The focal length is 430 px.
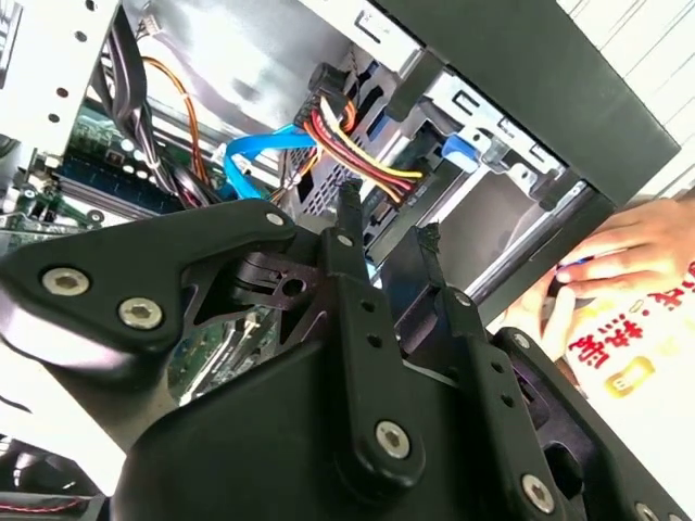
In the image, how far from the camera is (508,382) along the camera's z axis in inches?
3.46

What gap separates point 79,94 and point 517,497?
16.5 cm

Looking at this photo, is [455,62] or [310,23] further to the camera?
[310,23]

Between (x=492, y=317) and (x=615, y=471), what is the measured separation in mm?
161

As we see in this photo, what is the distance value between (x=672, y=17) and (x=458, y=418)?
0.402 m

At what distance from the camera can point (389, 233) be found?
8.50 inches

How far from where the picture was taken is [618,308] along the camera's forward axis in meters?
0.618

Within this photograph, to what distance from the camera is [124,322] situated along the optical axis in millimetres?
64

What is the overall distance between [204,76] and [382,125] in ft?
0.496

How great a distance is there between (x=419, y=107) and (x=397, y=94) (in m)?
0.043

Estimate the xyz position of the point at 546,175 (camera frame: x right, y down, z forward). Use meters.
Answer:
(0.094, -0.039, 0.200)

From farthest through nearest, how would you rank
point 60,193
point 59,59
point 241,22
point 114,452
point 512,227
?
point 60,193, point 241,22, point 512,227, point 59,59, point 114,452

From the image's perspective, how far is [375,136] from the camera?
0.712 feet

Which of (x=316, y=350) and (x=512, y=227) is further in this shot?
(x=512, y=227)

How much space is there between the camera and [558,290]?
44.3 cm

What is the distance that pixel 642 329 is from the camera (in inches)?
23.18

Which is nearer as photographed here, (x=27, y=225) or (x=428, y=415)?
(x=428, y=415)

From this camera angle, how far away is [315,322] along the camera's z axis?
0.096 m

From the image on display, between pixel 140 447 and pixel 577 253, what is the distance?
466 millimetres

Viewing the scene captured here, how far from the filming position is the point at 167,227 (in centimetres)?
8.7

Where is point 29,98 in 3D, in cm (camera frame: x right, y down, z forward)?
(-10.3, -5.2, 13.9)

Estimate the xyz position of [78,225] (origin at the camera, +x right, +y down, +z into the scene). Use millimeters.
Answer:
(-204, -25, 326)

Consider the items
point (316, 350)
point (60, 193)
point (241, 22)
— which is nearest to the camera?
point (316, 350)
